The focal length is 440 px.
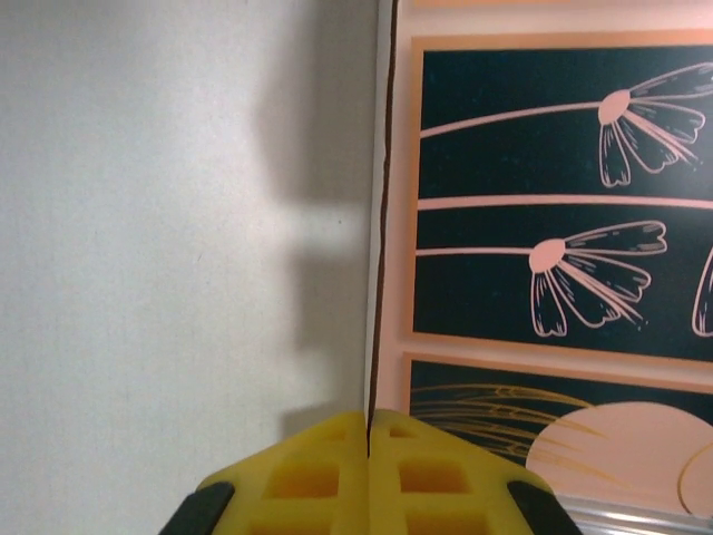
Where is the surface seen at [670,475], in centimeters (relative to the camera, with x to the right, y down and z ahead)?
(40.3, 26.1, 56.0)

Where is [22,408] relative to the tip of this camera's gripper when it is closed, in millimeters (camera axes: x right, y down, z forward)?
(-123, 15, 66)

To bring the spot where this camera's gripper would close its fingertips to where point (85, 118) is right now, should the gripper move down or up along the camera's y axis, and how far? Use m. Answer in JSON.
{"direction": "up", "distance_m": 0.096}

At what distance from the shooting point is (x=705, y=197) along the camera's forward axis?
0.39 metres

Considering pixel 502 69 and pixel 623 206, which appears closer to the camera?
pixel 502 69

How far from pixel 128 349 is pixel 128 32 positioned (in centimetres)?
14.5

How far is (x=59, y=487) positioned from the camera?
0.18m

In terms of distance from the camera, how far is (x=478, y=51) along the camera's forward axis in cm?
37.6

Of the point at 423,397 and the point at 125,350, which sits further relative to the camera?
the point at 423,397

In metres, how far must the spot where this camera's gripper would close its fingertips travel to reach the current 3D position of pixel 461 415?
0.54

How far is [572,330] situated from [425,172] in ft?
0.80

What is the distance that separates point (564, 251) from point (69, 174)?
0.43m

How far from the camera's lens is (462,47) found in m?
0.38

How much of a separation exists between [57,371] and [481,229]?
385 millimetres

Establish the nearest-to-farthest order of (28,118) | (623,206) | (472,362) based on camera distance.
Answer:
(28,118) < (623,206) < (472,362)

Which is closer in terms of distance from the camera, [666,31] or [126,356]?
[126,356]

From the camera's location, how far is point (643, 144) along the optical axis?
38.5 centimetres

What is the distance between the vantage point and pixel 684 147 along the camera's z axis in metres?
0.38

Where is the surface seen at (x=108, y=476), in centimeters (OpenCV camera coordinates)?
(-11.6, 9.5, 20.3)

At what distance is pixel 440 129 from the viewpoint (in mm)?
415

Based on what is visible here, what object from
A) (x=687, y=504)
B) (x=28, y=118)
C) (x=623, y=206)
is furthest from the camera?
(x=687, y=504)

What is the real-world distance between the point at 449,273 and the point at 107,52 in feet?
1.25

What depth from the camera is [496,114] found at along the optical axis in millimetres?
398

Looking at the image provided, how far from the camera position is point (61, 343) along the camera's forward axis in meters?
0.17

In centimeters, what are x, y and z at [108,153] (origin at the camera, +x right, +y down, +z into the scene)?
(-10.7, -5.1, 18.8)

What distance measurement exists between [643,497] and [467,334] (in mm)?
350

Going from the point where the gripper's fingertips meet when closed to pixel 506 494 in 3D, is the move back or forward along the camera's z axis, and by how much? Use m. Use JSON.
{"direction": "back", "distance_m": 0.032}
